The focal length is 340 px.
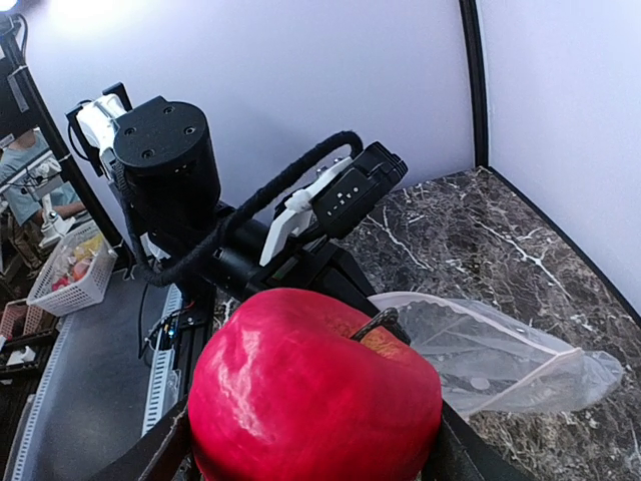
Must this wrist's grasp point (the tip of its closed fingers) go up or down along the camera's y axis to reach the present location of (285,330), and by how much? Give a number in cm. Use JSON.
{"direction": "up", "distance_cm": 3.2}

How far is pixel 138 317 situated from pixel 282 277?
65.2 cm

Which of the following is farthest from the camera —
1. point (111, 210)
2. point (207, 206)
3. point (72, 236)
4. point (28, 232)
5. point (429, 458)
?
point (28, 232)

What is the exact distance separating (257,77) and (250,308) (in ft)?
2.29

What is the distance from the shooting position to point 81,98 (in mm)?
618

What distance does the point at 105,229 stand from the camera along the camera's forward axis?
0.80 metres

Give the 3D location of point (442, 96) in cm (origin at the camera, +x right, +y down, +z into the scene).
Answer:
(32.0, -35.3, 74.9)

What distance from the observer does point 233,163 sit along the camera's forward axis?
30.72 inches

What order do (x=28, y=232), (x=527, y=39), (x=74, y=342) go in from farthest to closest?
(x=28, y=232) → (x=74, y=342) → (x=527, y=39)

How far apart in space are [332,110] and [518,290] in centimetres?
53.8

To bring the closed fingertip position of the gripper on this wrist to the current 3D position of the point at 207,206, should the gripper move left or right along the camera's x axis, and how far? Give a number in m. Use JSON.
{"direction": "left", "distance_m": 0.066}

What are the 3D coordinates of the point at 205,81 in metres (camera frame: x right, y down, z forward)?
(-0.226, -0.341, 0.659)

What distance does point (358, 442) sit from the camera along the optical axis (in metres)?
0.06

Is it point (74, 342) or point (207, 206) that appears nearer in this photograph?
point (207, 206)

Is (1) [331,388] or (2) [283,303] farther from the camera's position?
(2) [283,303]

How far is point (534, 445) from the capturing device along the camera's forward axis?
0.31 meters

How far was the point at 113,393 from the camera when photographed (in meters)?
0.55

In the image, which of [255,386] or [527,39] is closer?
[255,386]

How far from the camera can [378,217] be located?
2.484 feet

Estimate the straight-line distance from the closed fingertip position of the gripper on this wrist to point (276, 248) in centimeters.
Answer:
11.8

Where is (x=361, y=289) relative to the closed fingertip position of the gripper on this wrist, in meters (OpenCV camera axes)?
(0.032, -0.021, 0.126)

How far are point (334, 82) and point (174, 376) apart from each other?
67.8cm

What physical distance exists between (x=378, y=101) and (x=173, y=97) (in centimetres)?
46.1

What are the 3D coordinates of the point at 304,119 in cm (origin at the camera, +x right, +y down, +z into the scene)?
(-1.4, -27.4, 74.4)

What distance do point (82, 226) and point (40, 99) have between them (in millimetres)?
465

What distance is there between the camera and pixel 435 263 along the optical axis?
0.60 metres

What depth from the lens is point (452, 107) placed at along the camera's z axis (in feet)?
2.52
